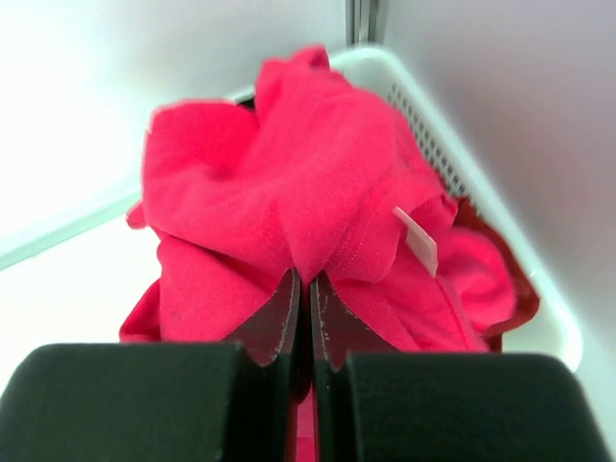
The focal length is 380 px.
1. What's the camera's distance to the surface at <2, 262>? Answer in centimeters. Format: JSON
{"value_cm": 47.1}
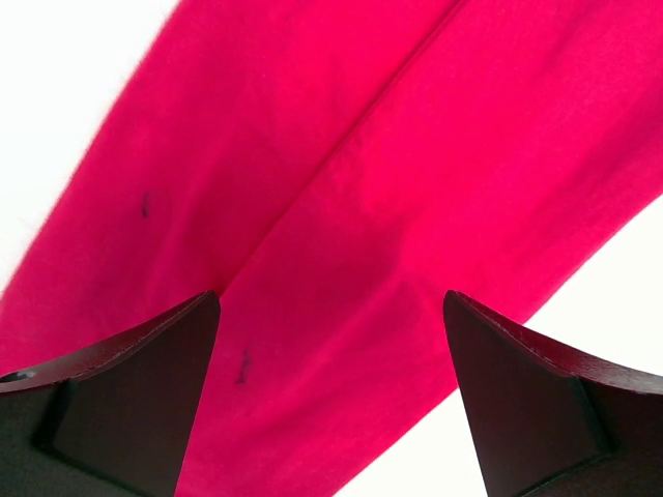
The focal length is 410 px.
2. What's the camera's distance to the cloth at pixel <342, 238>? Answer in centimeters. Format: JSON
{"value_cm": 16.6}
